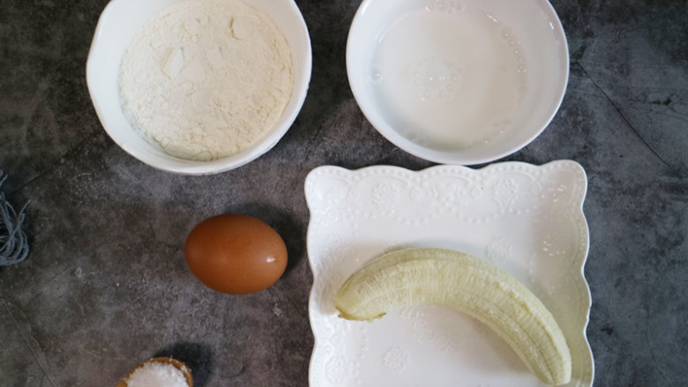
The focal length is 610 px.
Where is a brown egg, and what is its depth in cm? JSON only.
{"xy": [235, 254], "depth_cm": 33.2}
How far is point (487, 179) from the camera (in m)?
0.362
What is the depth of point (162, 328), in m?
0.375
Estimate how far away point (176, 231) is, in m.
0.376
